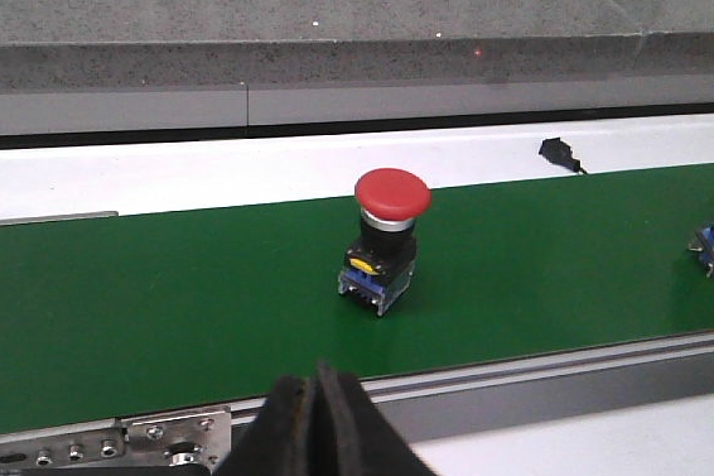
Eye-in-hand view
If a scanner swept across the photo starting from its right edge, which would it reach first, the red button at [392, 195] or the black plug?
The black plug.
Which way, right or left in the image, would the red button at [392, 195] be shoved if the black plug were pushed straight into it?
Left.
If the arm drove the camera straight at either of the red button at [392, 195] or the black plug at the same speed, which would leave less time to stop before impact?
The red button.
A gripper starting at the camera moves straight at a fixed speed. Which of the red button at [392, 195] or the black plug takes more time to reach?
The black plug.
